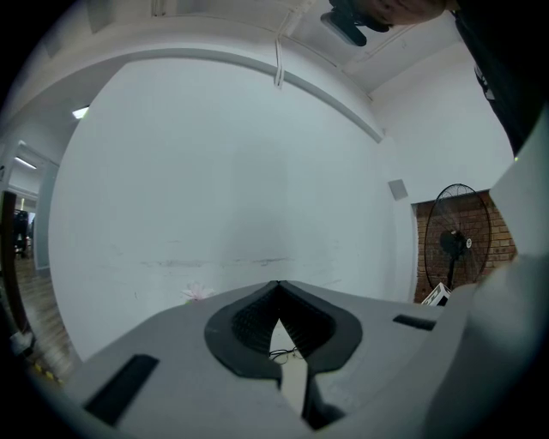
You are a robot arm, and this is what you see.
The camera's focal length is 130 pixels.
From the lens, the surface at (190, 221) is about thirty-six centimetres away.
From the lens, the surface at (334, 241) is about sixty centimetres away.
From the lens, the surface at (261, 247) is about forty-five centimetres away.
